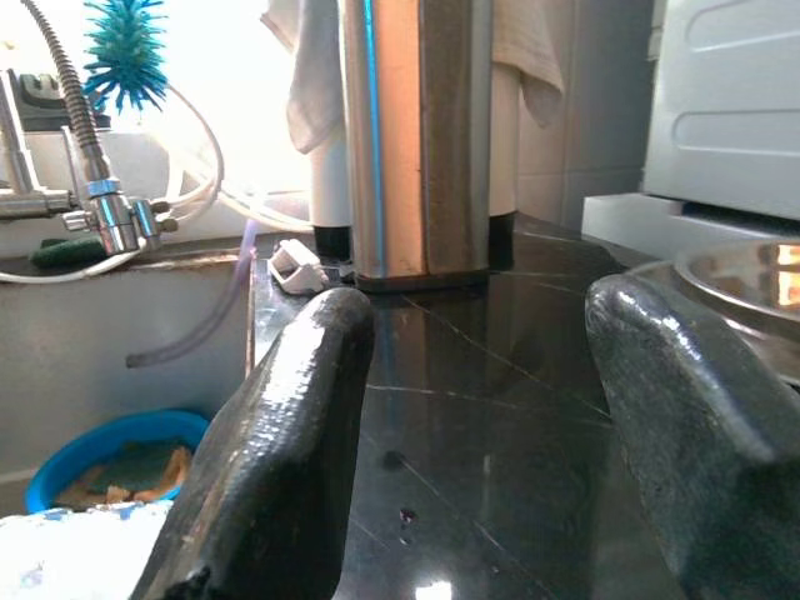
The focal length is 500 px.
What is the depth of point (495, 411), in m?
0.218
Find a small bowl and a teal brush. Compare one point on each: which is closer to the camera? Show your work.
Small bowl: at (95, 446), depth ≈ 51.2 cm
Teal brush: at (126, 49), depth ≈ 35.0 cm
Compare the depths: 35.0 < 51.2
Closer: teal brush
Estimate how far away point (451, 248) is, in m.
0.373
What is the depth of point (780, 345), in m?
0.202
